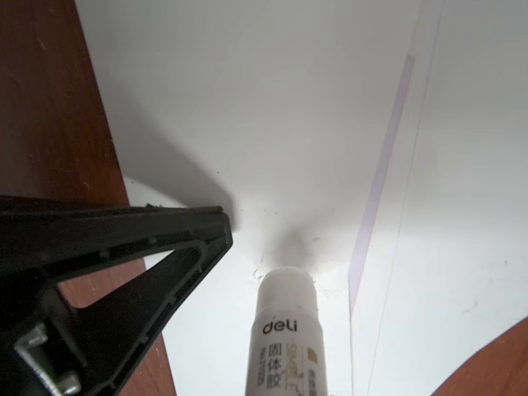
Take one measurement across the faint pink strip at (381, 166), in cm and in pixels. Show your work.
Real span ≈ 9.1 cm
Endpoints: (349, 295), (409, 55)
Span in the image = √((409 − 349)² + (295 − 55)²) = 247 px
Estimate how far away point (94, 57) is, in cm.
10.7
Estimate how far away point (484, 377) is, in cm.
17.0
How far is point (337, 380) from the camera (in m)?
0.177
